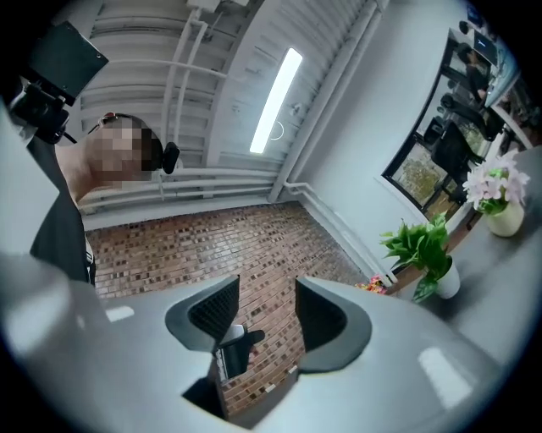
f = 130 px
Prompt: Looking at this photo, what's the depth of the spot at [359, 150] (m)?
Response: It's roughly 1.81 meters from the lens.

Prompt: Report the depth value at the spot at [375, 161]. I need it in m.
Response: 1.65 meters.

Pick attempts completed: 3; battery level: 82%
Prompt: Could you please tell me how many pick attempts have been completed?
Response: 3 pick attempts have been completed.

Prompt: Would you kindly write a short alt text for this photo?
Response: A fisheye view past gripper jaws shows a room with a brick wall, a white ceiling with pipes, potted plants and a person with a blurred face.

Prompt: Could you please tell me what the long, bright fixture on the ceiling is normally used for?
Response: It is normally used to light up the room.

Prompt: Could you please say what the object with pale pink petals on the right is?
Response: It is a bunch of pale pink flowers in a light-coloured pot.

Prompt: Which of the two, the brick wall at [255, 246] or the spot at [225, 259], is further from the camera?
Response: It would be the brick wall at [255, 246].

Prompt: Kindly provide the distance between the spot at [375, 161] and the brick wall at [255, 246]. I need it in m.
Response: That's roughly 2.29 meters.

